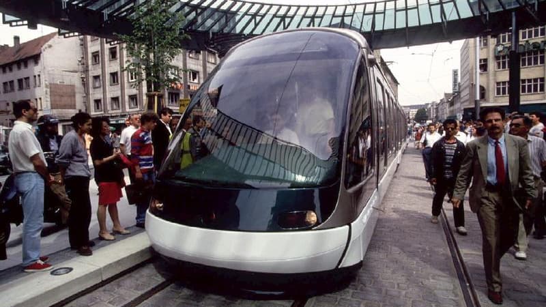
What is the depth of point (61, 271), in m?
3.898
